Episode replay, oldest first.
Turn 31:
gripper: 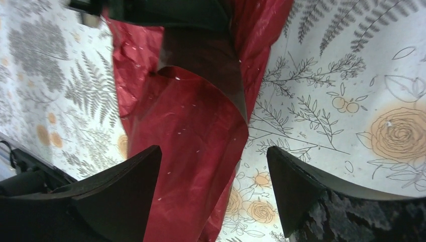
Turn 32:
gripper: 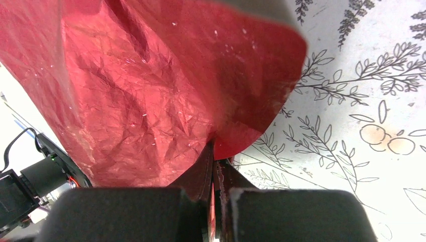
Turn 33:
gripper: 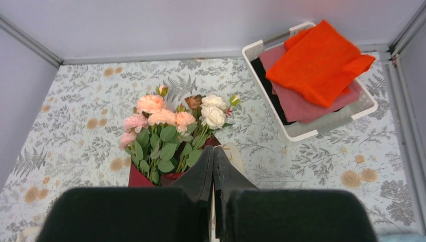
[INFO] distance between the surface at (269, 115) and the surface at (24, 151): 31.6 inches
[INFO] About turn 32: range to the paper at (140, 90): 6.0 inches
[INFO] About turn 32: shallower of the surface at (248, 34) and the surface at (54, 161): the surface at (248, 34)
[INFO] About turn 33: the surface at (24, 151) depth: 28.4 inches
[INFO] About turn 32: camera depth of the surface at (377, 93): 3.3 inches
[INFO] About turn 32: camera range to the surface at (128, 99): 6.3 inches
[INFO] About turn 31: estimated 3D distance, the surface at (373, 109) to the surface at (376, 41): 1.9 inches
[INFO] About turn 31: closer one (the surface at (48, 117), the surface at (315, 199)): the surface at (315, 199)
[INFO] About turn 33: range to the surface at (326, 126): 19.3 inches
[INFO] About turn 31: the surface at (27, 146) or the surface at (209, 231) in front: the surface at (209, 231)
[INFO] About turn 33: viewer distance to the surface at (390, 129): 20.4 inches
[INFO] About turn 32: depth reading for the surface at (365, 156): 3.8 inches
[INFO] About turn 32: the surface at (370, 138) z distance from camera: 3.6 inches
